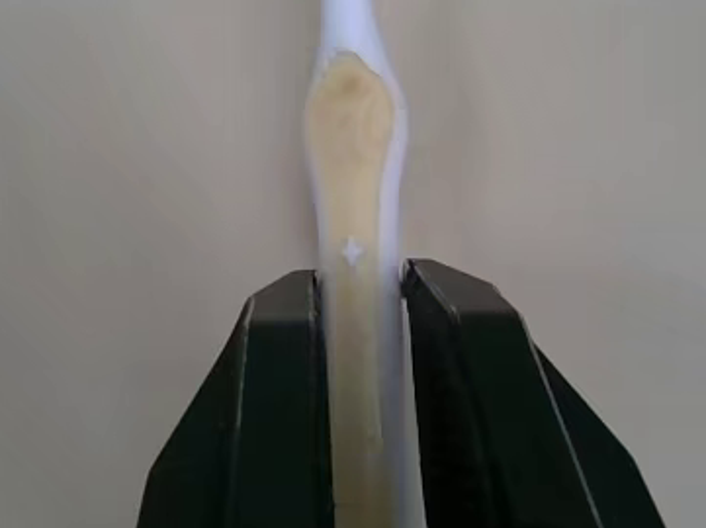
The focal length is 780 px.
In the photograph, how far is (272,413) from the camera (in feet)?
0.214

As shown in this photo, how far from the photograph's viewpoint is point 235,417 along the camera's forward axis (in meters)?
0.065

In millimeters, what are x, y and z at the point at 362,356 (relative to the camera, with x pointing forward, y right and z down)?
(93, 1, 11)

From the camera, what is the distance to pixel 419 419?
3.11 inches

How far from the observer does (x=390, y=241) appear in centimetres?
10.1

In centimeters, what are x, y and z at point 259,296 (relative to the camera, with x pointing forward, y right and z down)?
(8.4, -1.0, 0.3)

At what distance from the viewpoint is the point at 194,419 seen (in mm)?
67

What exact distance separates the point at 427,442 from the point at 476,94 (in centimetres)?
8.2

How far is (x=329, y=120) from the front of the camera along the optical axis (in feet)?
0.342

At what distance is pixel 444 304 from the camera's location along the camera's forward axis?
0.257ft

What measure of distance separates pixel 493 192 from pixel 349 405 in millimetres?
57

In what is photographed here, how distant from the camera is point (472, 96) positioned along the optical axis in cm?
14.1

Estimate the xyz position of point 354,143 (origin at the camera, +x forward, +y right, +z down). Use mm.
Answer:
(103, 0, -16)

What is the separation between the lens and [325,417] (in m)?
0.066
